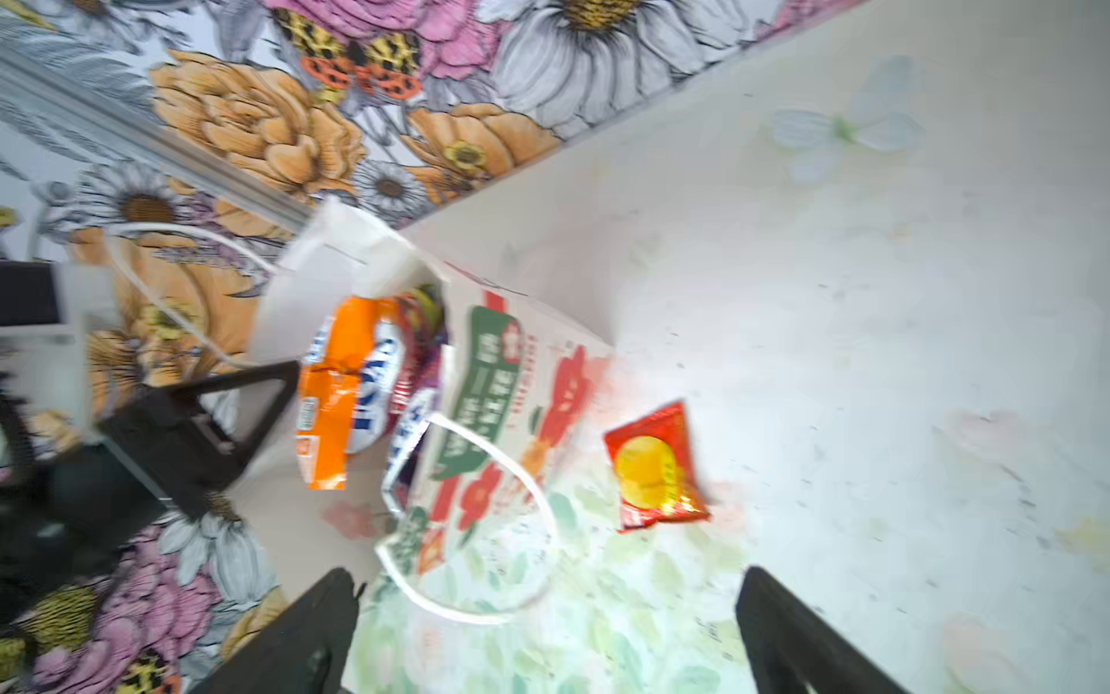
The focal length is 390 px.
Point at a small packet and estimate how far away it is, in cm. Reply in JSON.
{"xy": [649, 444], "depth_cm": 36.7}
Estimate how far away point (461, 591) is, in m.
0.479
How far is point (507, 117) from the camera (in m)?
0.521
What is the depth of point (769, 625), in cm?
7.8
